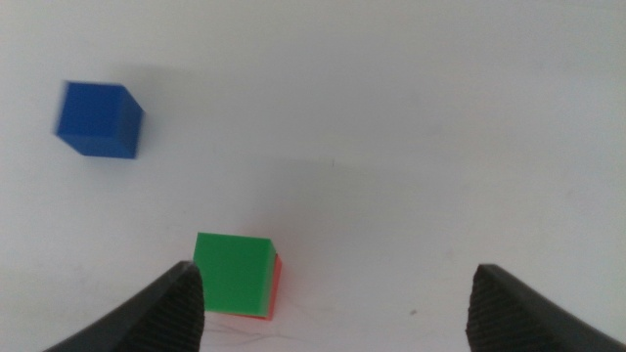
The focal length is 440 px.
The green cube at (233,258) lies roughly 19.2 cm from the fingertips.
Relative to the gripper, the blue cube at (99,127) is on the left.
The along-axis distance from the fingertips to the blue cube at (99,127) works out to 26.5 cm.
